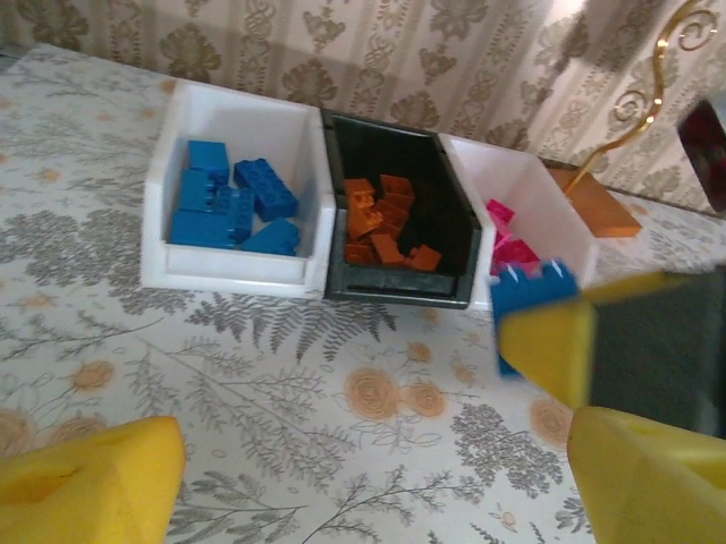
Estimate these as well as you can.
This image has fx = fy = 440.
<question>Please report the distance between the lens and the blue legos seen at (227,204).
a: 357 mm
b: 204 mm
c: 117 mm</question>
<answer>a</answer>
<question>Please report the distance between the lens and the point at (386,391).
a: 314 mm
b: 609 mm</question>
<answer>a</answer>
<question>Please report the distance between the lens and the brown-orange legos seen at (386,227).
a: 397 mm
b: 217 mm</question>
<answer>a</answer>
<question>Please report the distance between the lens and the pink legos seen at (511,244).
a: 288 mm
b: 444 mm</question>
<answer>b</answer>
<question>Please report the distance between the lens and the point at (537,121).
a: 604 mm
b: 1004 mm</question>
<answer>a</answer>
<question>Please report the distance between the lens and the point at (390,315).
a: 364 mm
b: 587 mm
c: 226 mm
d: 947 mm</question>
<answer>a</answer>
